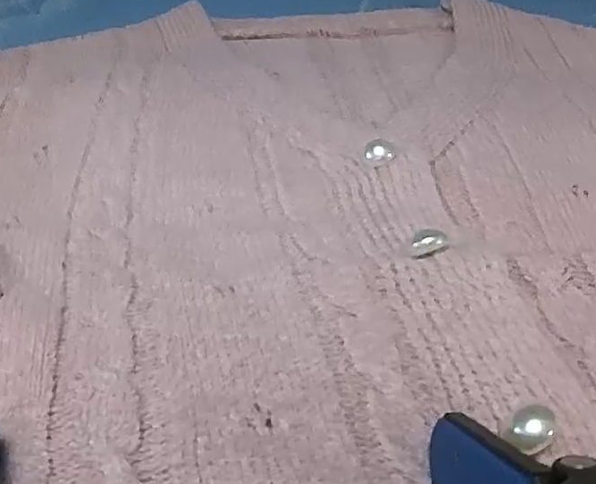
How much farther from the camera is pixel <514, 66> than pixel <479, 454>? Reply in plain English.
Compared with pixel <479, 454>, pixel <514, 66> is farther from the lens by 19.9 cm.

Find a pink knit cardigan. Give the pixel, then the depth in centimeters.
<234, 257>, 19.7 cm

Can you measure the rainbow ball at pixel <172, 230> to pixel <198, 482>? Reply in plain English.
This photo doesn't show any rainbow ball.

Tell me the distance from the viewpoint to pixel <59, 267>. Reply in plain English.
Pixel <59, 267> has a depth from the camera of 19.1 cm.

